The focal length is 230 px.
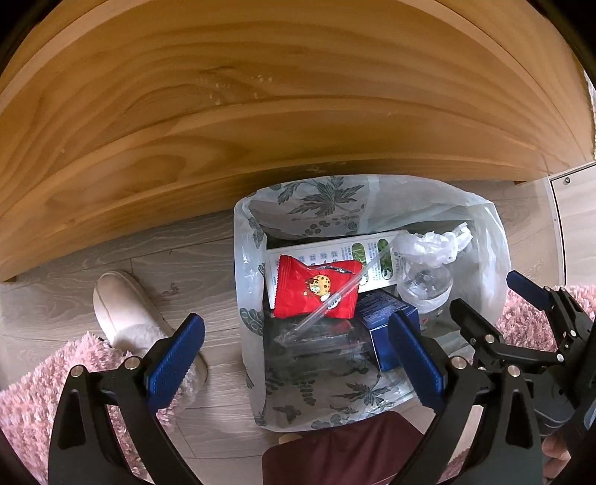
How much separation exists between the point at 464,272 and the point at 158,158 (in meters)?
0.314

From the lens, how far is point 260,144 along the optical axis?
0.141m

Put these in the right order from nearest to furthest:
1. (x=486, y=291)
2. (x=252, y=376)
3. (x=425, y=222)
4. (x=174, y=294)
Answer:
1. (x=252, y=376)
2. (x=486, y=291)
3. (x=425, y=222)
4. (x=174, y=294)

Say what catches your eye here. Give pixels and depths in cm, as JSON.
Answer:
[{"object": "red wrapper", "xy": [317, 291], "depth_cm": 23.8}]

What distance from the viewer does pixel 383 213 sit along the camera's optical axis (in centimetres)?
21.9

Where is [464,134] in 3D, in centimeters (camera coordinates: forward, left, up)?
(15.2, -16.1, 11.0)

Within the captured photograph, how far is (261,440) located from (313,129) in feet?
1.595

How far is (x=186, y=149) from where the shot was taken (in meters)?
0.121

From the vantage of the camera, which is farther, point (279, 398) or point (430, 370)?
point (279, 398)

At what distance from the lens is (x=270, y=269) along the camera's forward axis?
249 millimetres

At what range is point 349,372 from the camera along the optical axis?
0.768 feet

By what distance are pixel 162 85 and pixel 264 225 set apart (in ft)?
0.524

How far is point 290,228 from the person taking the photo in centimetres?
22.5

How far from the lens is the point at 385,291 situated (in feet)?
0.951

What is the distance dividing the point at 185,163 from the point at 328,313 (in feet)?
0.666

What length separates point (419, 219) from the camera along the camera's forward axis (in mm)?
244

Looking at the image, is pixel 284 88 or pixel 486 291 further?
pixel 486 291

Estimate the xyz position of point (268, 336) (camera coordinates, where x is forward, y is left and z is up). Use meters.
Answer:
(0.227, 0.028, -0.089)
